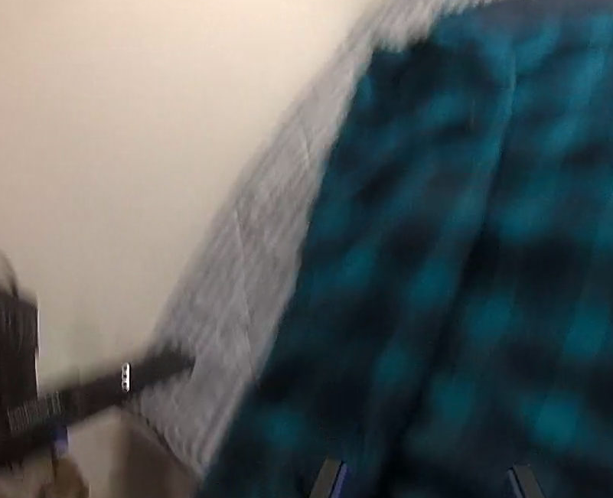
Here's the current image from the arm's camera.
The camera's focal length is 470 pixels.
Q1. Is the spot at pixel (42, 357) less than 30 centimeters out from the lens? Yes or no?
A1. No

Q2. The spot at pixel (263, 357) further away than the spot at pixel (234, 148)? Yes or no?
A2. No

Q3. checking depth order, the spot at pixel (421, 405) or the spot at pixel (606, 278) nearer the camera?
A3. The spot at pixel (606, 278)

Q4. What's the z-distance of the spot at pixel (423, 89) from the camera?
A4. 37.3 centimeters

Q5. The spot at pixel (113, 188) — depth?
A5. 53.7 centimeters

